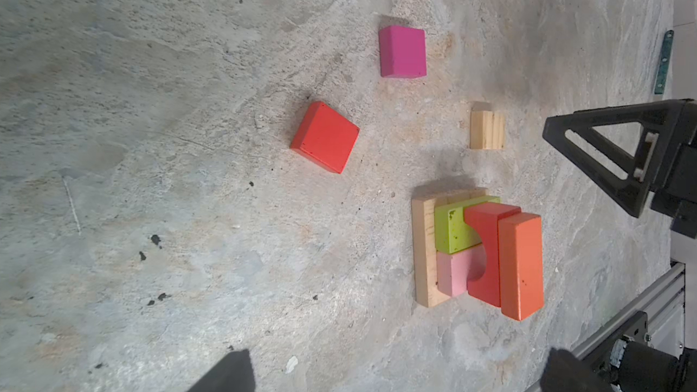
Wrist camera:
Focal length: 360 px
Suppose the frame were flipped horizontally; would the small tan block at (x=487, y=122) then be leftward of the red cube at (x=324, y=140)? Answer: yes
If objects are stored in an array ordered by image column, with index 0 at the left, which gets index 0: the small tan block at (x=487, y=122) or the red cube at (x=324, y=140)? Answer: the red cube
